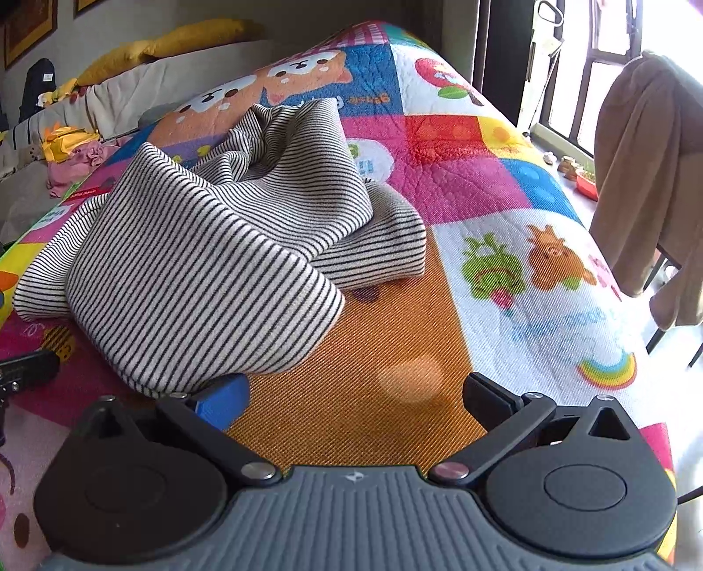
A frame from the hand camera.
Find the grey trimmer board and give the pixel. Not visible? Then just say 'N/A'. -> N/A
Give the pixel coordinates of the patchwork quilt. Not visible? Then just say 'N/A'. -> <462, 145>
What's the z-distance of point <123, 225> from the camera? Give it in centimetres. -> Roughly 13 centimeters.
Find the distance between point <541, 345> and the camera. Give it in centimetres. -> Roughly 17 centimeters.
